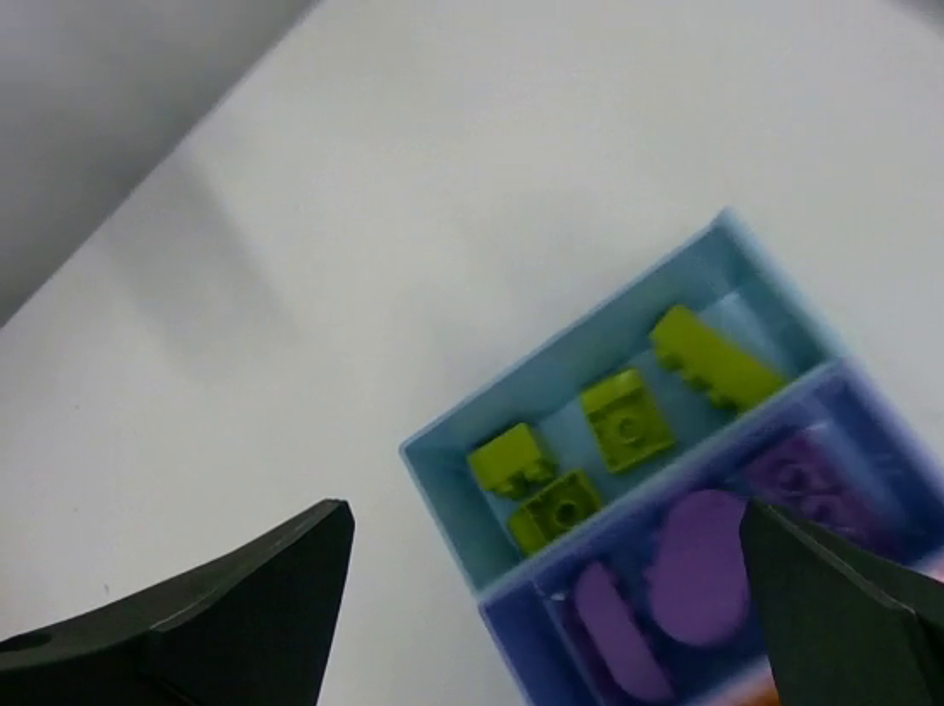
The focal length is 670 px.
What's the minimum gripper opening that fits around the green-yellow lego seen at (632, 430) in millimetres? Answer in JSON.
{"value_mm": 31}
How broad is the green brick seen at (514, 461) in millimetres? Answer in JSON.
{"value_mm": 33}
Please tell me the depth of the green brick seen at (514, 461) as seen from the camera. [millimetres] Answer in JSON.
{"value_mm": 305}
